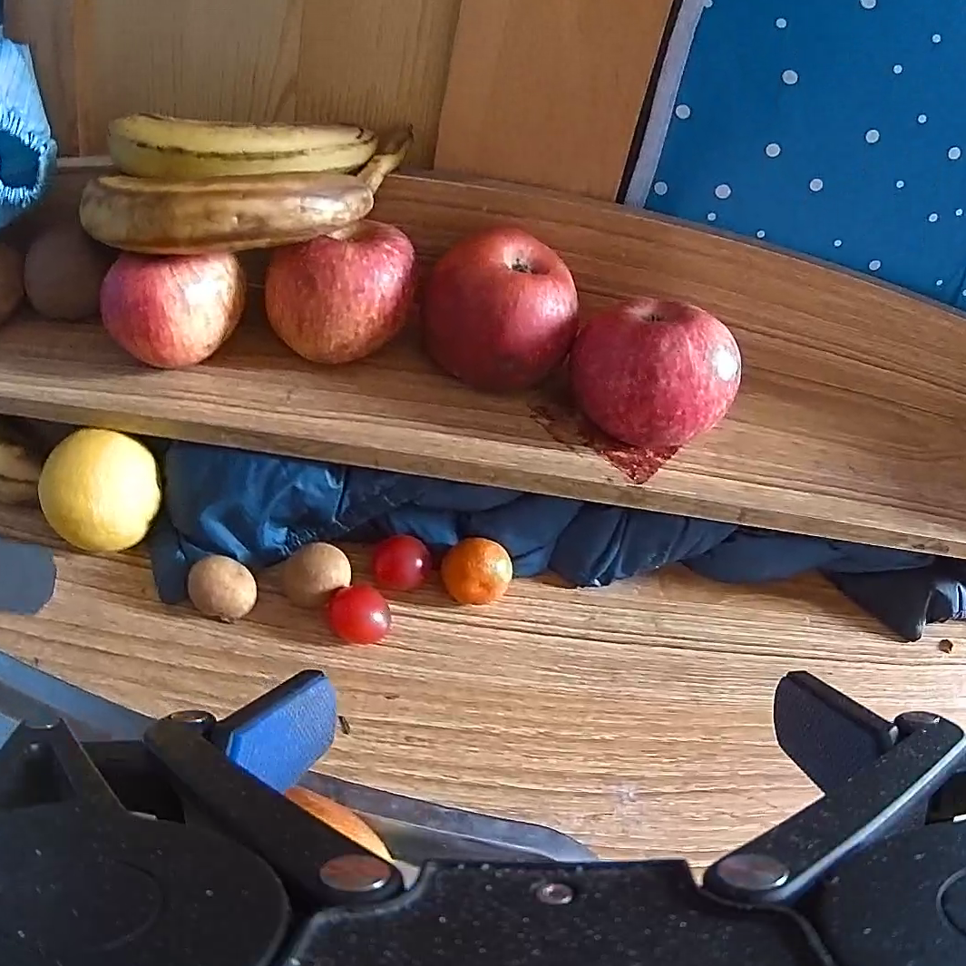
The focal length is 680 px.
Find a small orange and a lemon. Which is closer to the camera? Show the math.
Small orange: at (479, 567), depth ≈ 28.6 cm
Lemon: at (101, 476), depth ≈ 24.3 cm
Comparison: 24.3 < 28.6
Answer: lemon
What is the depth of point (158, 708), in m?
0.231
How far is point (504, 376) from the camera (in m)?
0.277
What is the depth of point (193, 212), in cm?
20.7
